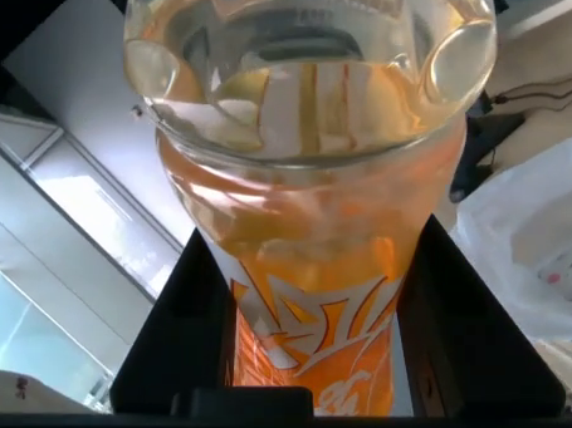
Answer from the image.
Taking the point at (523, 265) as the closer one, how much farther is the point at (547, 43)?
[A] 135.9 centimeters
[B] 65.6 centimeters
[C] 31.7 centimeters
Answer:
C
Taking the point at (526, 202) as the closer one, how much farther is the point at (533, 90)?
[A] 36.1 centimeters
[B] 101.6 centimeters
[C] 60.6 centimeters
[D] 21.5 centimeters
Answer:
A
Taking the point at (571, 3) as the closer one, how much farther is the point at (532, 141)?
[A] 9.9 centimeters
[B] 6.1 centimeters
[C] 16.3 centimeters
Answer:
A
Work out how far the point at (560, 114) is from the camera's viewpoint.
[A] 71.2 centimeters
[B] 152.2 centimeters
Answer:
A
